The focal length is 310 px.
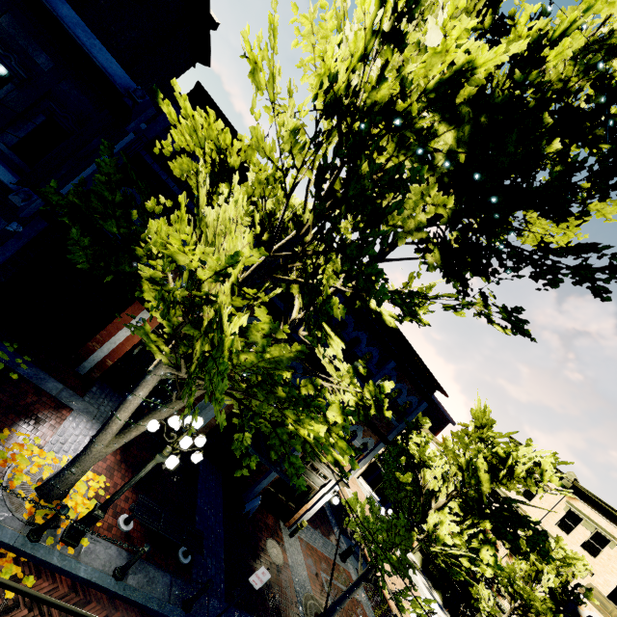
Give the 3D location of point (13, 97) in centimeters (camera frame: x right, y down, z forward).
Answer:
(-745, -533, 780)

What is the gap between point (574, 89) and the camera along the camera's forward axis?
6070mm

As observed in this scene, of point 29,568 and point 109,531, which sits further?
point 109,531

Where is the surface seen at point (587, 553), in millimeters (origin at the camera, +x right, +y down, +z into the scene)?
(20553, 18069, 22719)

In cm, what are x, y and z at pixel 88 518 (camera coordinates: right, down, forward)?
(-467, 444, 654)

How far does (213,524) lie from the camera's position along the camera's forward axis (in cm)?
1048

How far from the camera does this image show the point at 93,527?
7.21 meters

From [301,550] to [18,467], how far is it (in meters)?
11.8

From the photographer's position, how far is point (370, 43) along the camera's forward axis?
377cm

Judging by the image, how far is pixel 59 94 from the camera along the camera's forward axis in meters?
8.06

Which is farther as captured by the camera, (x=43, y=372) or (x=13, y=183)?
(x=43, y=372)

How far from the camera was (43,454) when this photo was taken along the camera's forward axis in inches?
294

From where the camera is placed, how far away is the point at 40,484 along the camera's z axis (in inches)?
272

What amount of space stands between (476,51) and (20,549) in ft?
37.5

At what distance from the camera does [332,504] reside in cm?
2198

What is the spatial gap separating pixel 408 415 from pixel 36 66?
57.5 feet

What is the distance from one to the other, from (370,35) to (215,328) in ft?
14.1

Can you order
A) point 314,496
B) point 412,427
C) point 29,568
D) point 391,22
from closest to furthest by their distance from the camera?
point 391,22, point 29,568, point 412,427, point 314,496

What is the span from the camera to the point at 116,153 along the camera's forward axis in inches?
373

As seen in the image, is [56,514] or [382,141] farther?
[56,514]

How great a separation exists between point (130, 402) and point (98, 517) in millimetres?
2448

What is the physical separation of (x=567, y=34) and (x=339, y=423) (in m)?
7.00

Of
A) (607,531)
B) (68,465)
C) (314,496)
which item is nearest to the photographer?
(68,465)
